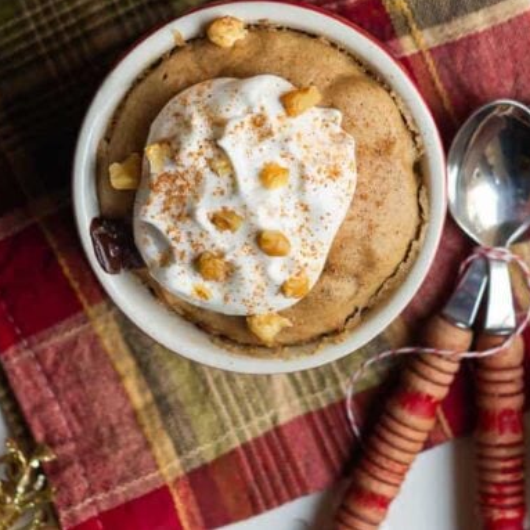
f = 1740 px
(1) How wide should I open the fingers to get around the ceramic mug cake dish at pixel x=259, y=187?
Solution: ~99 mm.
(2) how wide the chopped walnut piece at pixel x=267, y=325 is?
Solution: ~9 mm.
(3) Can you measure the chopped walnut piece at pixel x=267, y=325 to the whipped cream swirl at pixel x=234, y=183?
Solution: ~43 mm.
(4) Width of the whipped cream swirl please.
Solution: ~63 mm.
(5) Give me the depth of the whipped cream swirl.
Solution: ~452 mm.
